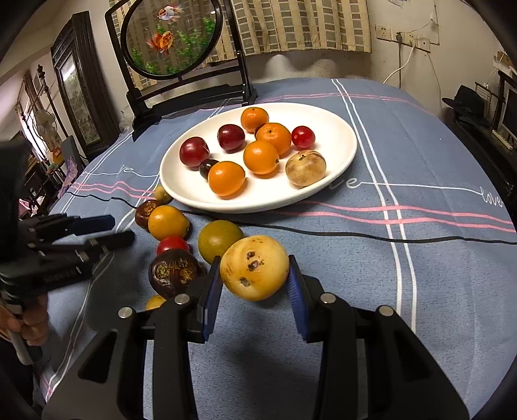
If a fog effect that thickens with distance were added to this image, which of the red fruit @ 194,151 or the greenish-yellow fruit @ 218,235 would look more washed out?
Options: the red fruit | the greenish-yellow fruit
the red fruit

Moving the red fruit @ 194,151 and the yellow fruit @ 254,268 only sideways so that one eclipses the other as seen from the camera, which gets eclipsed, the yellow fruit @ 254,268 or the red fruit @ 194,151?
Options: the red fruit | the yellow fruit
the red fruit

Measuring in pixels up from the bottom edge of the photo, is the yellow fruit @ 254,268 at a greater height than the red fruit @ 194,151?
Options: yes | no
no

